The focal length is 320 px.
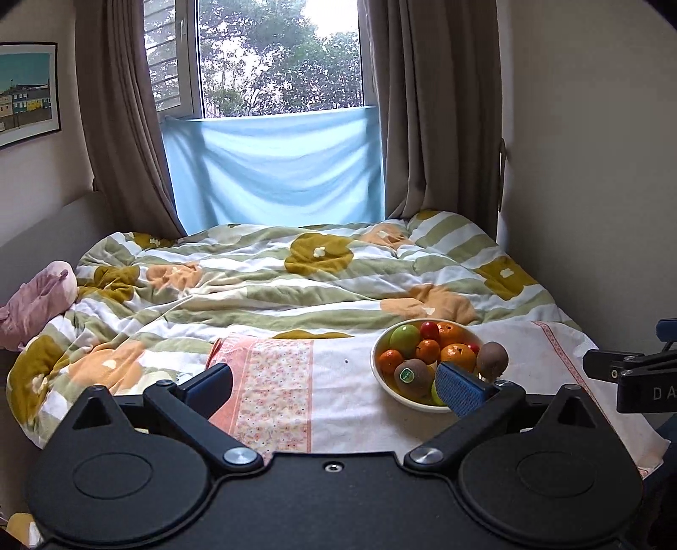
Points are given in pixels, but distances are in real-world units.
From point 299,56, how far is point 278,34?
183 mm

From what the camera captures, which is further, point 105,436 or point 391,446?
point 391,446

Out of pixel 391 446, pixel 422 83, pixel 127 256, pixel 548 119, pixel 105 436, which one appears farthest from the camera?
pixel 127 256

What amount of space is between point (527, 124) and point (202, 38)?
5.512ft

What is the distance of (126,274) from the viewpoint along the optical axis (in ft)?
3.414

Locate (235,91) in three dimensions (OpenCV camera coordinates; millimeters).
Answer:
(-510, -1058, 1344)

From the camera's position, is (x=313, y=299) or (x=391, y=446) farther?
(x=313, y=299)

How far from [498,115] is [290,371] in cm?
151.4

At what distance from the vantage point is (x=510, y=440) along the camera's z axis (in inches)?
2.42

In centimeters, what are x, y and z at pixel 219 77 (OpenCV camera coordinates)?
(-60.0, -113.6, 129.3)

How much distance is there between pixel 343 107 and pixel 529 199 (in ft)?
3.357

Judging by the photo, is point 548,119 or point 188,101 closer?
point 548,119

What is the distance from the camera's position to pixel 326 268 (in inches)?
43.23

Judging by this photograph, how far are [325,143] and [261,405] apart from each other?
142.3 cm

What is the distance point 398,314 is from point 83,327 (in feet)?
3.288

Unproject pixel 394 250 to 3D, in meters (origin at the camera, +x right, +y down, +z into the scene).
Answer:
(0.245, -0.175, 1.243)

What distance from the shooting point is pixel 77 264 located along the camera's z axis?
105.4cm

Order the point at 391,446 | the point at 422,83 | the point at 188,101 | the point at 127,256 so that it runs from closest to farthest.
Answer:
the point at 391,446, the point at 422,83, the point at 127,256, the point at 188,101

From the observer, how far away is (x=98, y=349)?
0.773 metres

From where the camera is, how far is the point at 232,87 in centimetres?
133.0

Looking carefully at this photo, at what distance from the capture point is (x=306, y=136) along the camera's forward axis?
1.480m

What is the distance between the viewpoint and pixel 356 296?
0.992 meters

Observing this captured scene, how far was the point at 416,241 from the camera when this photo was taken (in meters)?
1.335
